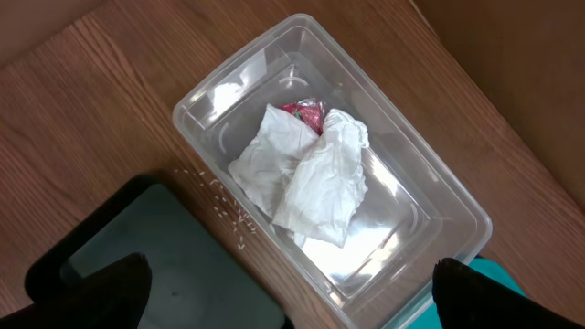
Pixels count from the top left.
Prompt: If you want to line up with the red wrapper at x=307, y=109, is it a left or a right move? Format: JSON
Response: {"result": "right"}

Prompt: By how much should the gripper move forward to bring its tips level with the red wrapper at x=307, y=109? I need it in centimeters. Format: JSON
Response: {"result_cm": 31.0}

